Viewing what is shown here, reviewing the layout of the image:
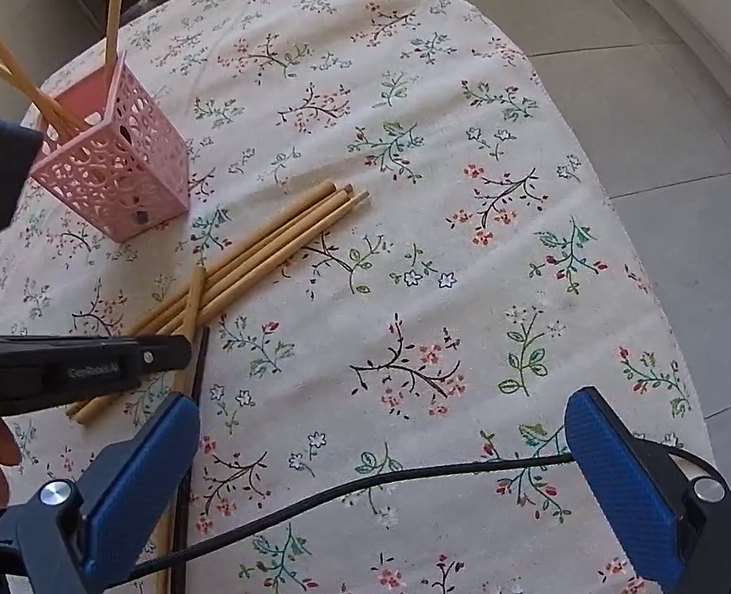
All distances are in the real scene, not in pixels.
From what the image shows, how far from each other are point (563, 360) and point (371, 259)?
116 mm

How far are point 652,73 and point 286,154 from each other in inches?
25.79

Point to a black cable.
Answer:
(357,484)

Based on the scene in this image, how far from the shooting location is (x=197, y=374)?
0.250 meters

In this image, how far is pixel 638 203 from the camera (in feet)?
1.650

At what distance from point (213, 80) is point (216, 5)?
0.147 m

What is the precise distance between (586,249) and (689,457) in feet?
0.410

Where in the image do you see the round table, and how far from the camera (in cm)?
[466, 299], 23.1 cm

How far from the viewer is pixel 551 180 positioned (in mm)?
244

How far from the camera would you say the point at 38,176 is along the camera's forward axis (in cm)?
21.9

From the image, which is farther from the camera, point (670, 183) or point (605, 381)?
point (670, 183)

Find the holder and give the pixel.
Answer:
(118, 166)

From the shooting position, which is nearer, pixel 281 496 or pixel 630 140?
pixel 281 496

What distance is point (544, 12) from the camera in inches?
26.70

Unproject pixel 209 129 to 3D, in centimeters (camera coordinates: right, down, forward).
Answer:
(-12.4, -13.0, 32.8)

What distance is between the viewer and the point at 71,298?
0.294 metres

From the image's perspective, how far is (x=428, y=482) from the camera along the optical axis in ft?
0.661

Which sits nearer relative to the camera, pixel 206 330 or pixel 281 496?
pixel 281 496

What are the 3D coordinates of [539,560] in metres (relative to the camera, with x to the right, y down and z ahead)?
(0.079, 0.123, 0.174)

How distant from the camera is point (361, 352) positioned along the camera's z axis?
0.234m
